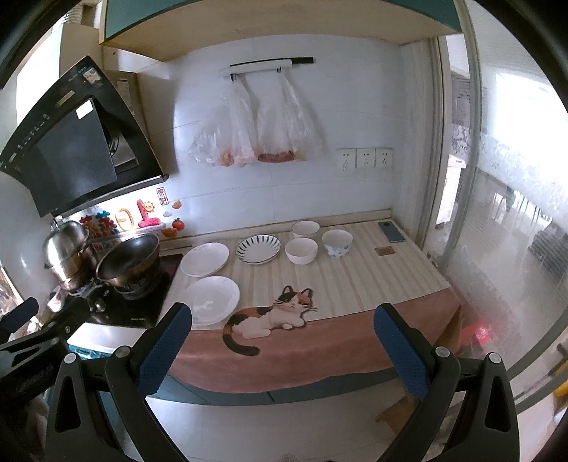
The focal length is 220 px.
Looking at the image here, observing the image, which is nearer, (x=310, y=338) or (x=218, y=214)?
(x=310, y=338)

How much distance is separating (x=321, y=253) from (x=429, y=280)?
0.42 metres

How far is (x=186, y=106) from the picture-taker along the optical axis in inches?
24.38

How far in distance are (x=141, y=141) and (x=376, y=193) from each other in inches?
38.23

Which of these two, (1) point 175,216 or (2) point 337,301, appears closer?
(2) point 337,301

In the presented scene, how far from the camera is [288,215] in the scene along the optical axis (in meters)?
0.93

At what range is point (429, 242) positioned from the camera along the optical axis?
2.731ft

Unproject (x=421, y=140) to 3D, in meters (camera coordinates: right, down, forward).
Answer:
(0.528, -0.385, 0.651)

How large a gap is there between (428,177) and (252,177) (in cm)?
72.1

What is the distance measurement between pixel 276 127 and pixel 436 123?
60.5 cm

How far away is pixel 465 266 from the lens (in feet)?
2.00

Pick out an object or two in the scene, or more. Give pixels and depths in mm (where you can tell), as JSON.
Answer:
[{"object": "striped-rim plate", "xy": [257, 249], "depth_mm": 873}, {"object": "glass door", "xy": [497, 213]}, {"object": "patterned bowl", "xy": [337, 242]}]

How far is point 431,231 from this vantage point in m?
0.81

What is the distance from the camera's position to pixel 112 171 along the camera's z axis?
50.2 cm

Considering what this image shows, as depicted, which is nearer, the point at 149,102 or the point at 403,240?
the point at 149,102

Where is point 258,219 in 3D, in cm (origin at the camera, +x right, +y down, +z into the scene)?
(-11.0, -9.0, 93.1)

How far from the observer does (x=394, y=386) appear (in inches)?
35.96

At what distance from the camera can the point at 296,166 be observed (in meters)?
0.81
